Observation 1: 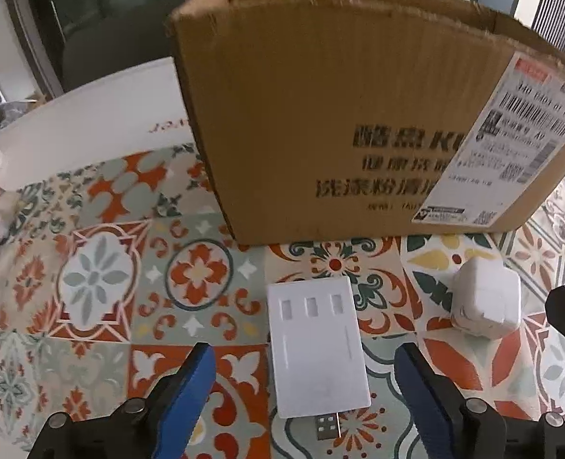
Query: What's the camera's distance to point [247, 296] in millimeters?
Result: The estimated depth of point [247, 296] from the camera is 182mm.
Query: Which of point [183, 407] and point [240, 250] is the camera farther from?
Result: When point [183, 407] and point [240, 250] are compared by camera distance, the farther is point [240, 250].
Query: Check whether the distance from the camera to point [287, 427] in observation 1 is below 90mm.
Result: no
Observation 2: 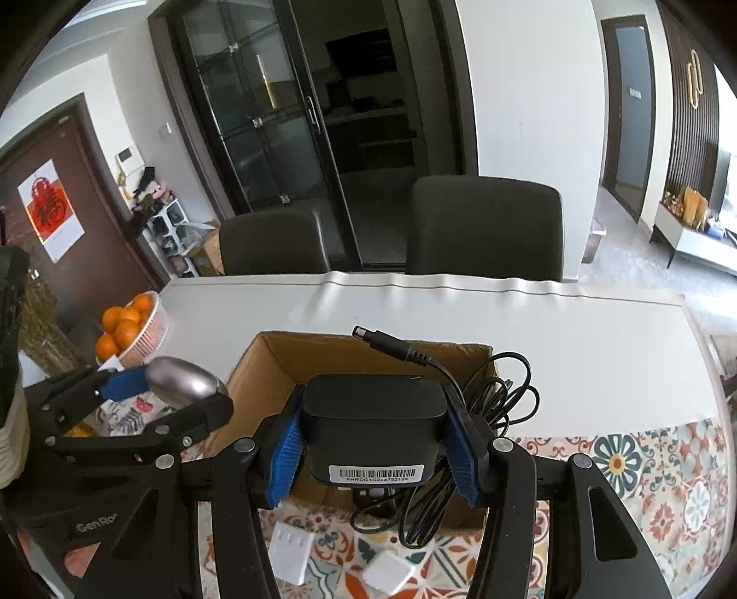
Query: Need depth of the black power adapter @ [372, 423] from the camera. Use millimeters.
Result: The black power adapter @ [372, 423] has a depth from the camera of 94mm.
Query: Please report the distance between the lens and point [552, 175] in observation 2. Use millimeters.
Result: Point [552, 175] in observation 2 sits 965mm from the camera.
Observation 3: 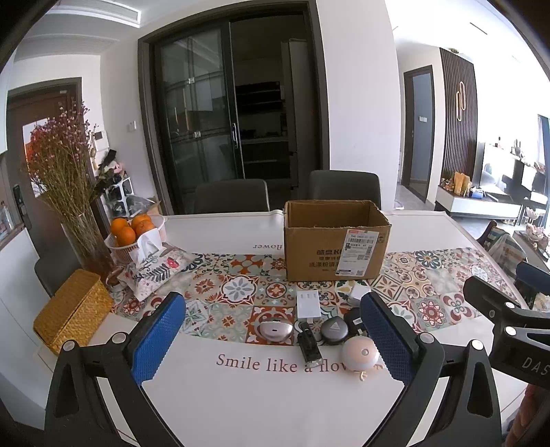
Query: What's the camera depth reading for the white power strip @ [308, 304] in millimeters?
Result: The distance from the camera to the white power strip @ [308, 304] is 423mm.
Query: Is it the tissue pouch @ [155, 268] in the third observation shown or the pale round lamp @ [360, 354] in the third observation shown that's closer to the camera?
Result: The tissue pouch @ [155, 268] in the third observation shown and the pale round lamp @ [360, 354] in the third observation shown differ in depth, and the closer of them is the pale round lamp.
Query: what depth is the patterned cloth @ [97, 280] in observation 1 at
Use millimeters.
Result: From where the picture was taken, the patterned cloth @ [97, 280] in observation 1 is about 196mm away.
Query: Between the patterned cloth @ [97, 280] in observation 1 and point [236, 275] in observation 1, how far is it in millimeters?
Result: The straight-line distance between point [236, 275] in observation 1 and the patterned cloth @ [97, 280] in observation 1 is 115mm.
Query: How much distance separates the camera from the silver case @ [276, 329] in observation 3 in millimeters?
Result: The silver case @ [276, 329] in observation 3 sits 364mm from the camera.
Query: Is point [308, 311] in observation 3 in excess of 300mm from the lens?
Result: yes
